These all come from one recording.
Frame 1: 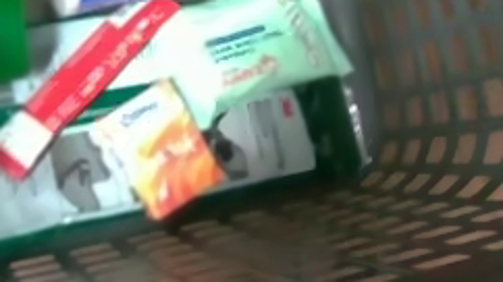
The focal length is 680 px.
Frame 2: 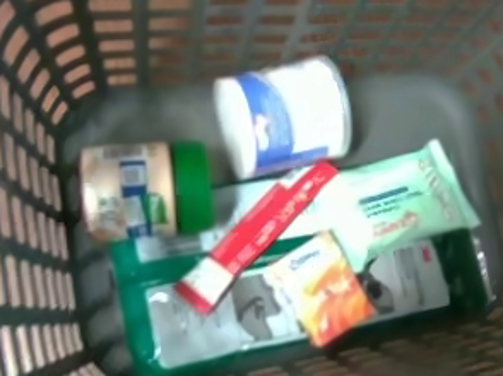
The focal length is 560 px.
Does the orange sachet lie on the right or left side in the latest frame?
right

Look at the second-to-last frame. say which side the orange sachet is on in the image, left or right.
left

